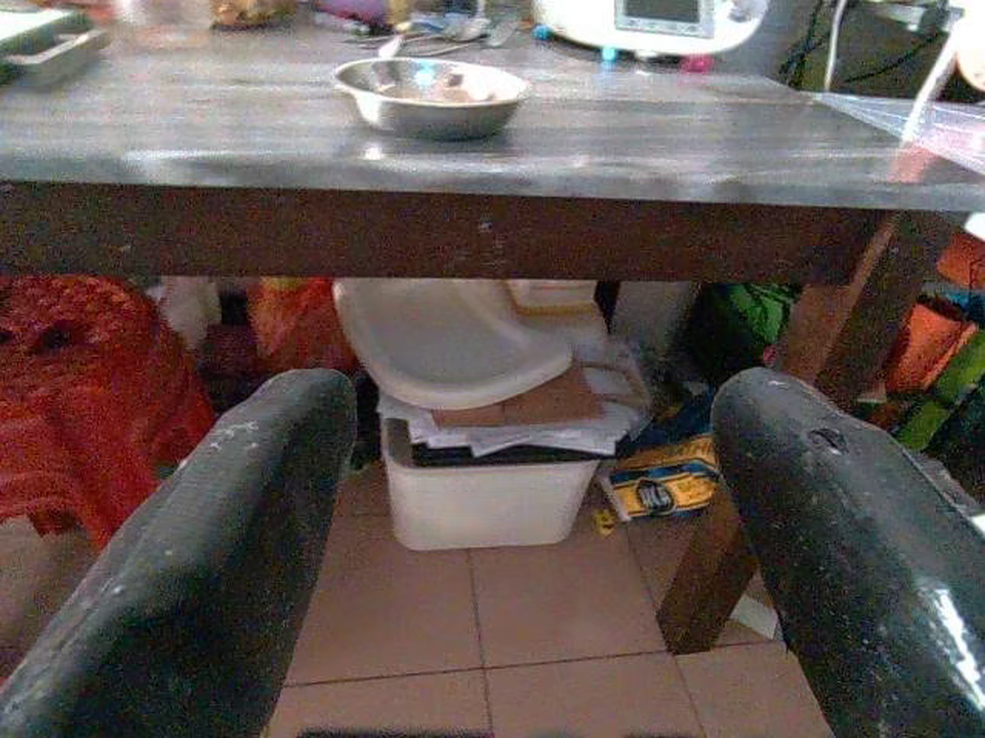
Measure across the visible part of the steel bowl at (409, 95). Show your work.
Real size ≈ 11.8 cm
Opposite edges: (339, 88), (516, 108)
Size in the image = √((516 - 339)² + (108 - 88)²) = 178 px
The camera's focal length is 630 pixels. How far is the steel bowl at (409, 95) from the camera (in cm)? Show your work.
Distance from the camera = focal length × real size / size in the image = 630 × 11.8 / 178 = 41.8 cm
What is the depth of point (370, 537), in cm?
101.0
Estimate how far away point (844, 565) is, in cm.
6.5
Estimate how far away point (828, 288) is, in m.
0.55
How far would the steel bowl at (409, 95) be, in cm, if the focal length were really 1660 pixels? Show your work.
Distance from the camera = focal length × real size / size in the image = 1660 × 11.8 / 178 = 110.0 cm
